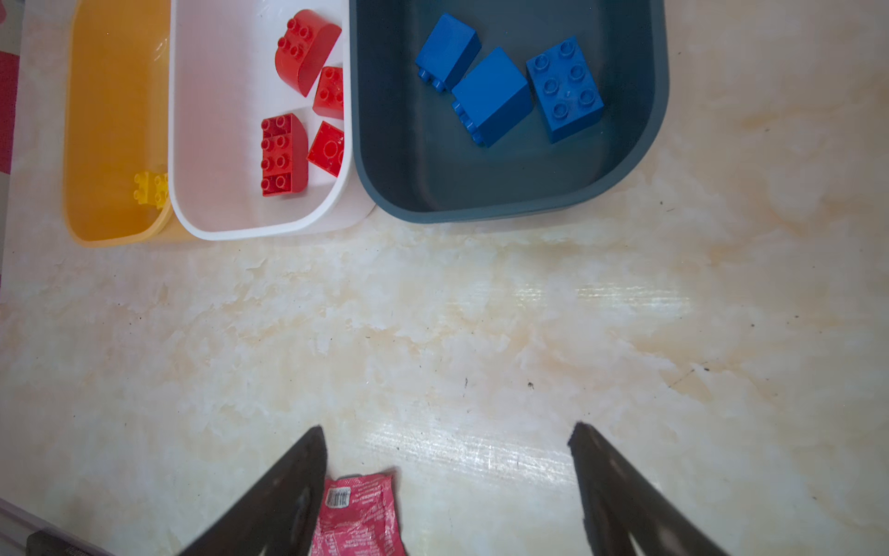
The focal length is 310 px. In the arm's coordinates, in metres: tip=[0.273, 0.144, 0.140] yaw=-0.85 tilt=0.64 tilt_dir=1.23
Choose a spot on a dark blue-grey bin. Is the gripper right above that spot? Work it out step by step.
Dark blue-grey bin: pixel (433, 178)
Spot straight below the gripper: (509, 358)
Error right in the picture ≈ -0.053 m
Error up in the picture ≈ 0.124 m
Picture right, in the arm's axes = (cos(yaw), sin(yaw)) = (cos(-0.85), sin(-0.85)) = (0.660, -0.751)
Picture up, in the arm's axes = (-sin(yaw), cos(yaw)) = (0.751, 0.660)
Move = error right × picture right + error up × picture up = -0.053 × (0.660, -0.751) + 0.124 × (0.751, 0.660) = (0.058, 0.122) m
New position = tip + move = (0.273, 0.144) + (0.058, 0.122) = (0.331, 0.266) m
Length of the move = √(0.058² + 0.122²) = 0.135 m
Lined up (within 0.02 m)? 0.135 ≥ 0.02, so no
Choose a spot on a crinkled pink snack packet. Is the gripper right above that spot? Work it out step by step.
Crinkled pink snack packet: pixel (356, 529)
Spot straight below the gripper: (509, 358)
Error right in the picture ≈ -0.111 m
Error up in the picture ≈ -0.117 m
Picture right, in the arm's axes = (cos(yaw), sin(yaw)) = (cos(-0.85), sin(-0.85)) = (0.660, -0.751)
Picture up, in the arm's axes = (-sin(yaw), cos(yaw)) = (0.751, 0.660)
Move = error right × picture right + error up × picture up = -0.111 × (0.660, -0.751) + (-0.117) × (0.751, 0.660) = (-0.161, 0.006) m
New position = tip + move = (0.273, 0.144) + (-0.161, 0.006) = (0.112, 0.150) m
Length of the move = √((-0.161)² + 0.006²) = 0.161 m
Lined up (within 0.02 m)? 0.161 ≥ 0.02, so no
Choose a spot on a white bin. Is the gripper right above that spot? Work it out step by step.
White bin: pixel (229, 91)
Spot straight below the gripper: (509, 358)
Error right in the picture ≈ -0.244 m
Error up in the picture ≈ 0.215 m
Picture right, in the arm's axes = (cos(yaw), sin(yaw)) = (cos(-0.85), sin(-0.85)) = (0.660, -0.751)
Picture up, in the arm's axes = (-sin(yaw), cos(yaw)) = (0.751, 0.660)
Move = error right × picture right + error up × picture up = -0.244 × (0.660, -0.751) + 0.215 × (0.751, 0.660) = (0.000, 0.325) m
New position = tip + move = (0.273, 0.144) + (0.000, 0.325) = (0.273, 0.469) m
Length of the move = √(0.000² + 0.325²) = 0.325 m
Lined up (within 0.02 m)? 0.325 ≥ 0.02, so no
